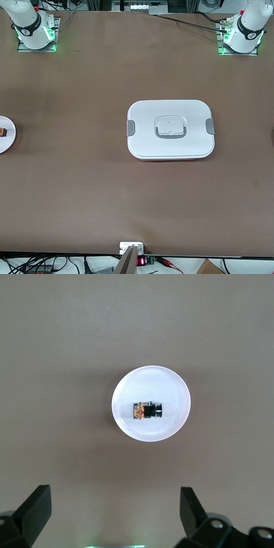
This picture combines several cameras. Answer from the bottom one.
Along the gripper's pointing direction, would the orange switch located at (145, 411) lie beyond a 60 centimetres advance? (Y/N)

N

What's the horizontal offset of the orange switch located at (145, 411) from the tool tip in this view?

right by 0.044 metres

